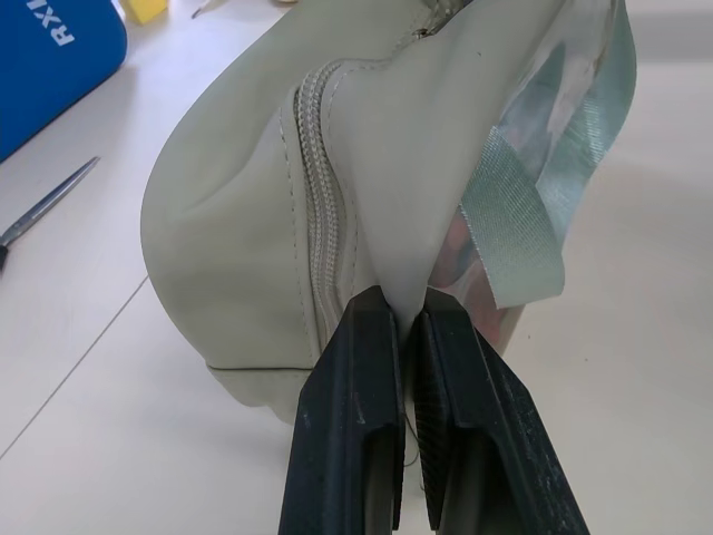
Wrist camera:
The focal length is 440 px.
(1) Figure out whether the spot at pixel x=387, y=186 or the spot at pixel x=75, y=392 is nearer the camera. Tell me briefly.
Solution: The spot at pixel x=387, y=186.
(2) How far into the scene is the spot at pixel x=241, y=244, counting from the camera in inches? Tell me briefly.
Solution: About 4.3 inches from the camera.
(3) Determine whether the spot at pixel x=528, y=183 or the spot at pixel x=372, y=125 is closer to the camera. Tell me briefly.
Solution: I'd say the spot at pixel x=372, y=125.
(4) Can you measure the spot at pixel x=75, y=392 to the spot at pixel x=188, y=220 in inches? Tell me briefly.
Solution: 7.6 inches
(5) am i right that the spot at pixel x=404, y=212 is further from camera than the spot at pixel x=188, y=220
Solution: no
(6) how far away is the spot at pixel x=241, y=244 from the spot at pixel x=528, y=183
Measure in inches. Tell me briefly.
Solution: Around 2.9 inches.
(7) how far the spot at pixel x=372, y=125 from the spot at pixel x=387, y=186
Measure in inches. Tell me briefly.
Solution: I'd say 0.6 inches.
